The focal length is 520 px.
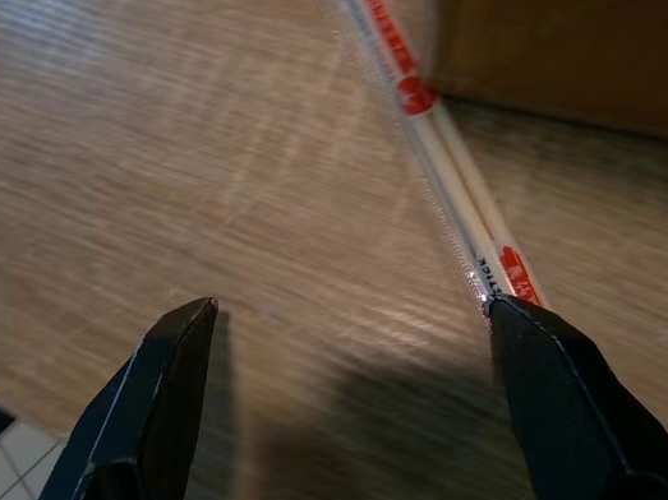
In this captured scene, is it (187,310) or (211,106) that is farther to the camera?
(211,106)

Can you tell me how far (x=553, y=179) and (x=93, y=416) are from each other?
0.103 m

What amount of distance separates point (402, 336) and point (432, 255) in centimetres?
1.9

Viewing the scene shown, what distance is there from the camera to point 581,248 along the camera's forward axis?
0.113 meters

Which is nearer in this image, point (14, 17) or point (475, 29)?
point (475, 29)

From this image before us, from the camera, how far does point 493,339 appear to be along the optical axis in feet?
0.348

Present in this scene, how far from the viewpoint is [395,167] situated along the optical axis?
0.123 m

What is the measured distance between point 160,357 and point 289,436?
0.133 ft

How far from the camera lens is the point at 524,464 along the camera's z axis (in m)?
0.102

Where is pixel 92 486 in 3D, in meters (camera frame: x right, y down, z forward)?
(-0.029, 0.028, 0.061)

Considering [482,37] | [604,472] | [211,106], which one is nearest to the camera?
[604,472]

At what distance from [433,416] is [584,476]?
0.036m

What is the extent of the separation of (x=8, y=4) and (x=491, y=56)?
0.146 meters

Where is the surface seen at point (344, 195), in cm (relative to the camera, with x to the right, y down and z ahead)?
(0.2, -1.3, 12.2)

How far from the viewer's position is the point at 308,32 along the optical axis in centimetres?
13.7

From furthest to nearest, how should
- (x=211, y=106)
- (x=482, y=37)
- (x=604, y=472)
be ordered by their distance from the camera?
1. (x=211, y=106)
2. (x=482, y=37)
3. (x=604, y=472)

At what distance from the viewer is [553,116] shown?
118mm

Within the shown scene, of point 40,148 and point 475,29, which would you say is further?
point 40,148

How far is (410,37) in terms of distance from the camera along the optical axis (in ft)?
0.417

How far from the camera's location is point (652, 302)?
0.108m

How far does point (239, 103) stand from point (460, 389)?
88 mm

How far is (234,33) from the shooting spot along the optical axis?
14.0cm

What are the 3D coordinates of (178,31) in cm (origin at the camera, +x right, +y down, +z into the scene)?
(-4.4, -6.2, 14.3)
